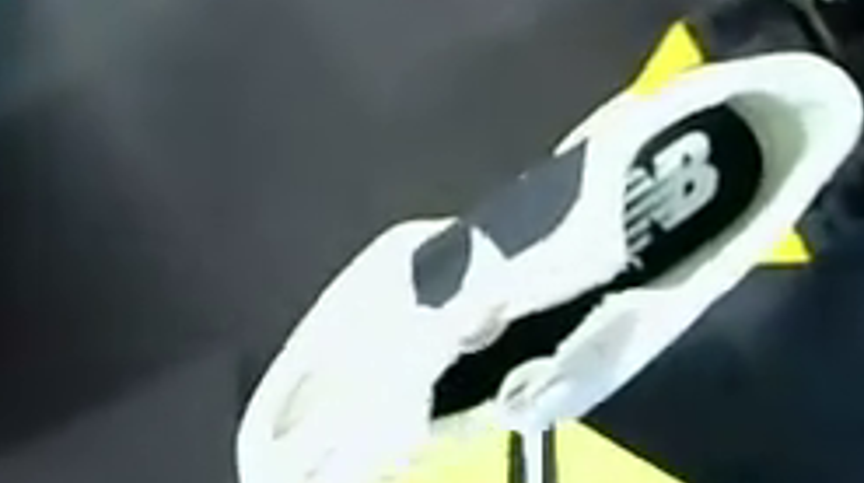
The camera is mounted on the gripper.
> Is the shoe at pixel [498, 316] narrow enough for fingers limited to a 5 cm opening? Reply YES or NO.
NO.
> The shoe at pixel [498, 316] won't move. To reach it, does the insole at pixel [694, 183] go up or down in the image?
Down.
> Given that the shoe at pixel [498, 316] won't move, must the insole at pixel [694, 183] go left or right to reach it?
Left.
